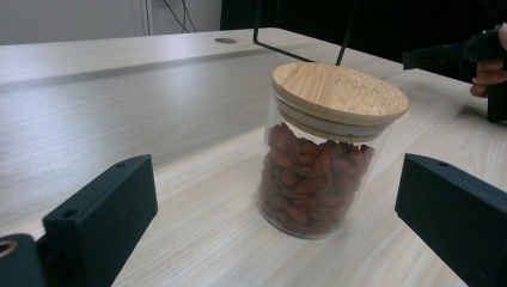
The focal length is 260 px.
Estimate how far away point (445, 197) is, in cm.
7.4
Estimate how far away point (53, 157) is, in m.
0.230
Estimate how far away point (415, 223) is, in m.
0.085
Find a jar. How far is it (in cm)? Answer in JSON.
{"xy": [335, 105], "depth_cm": 13.8}
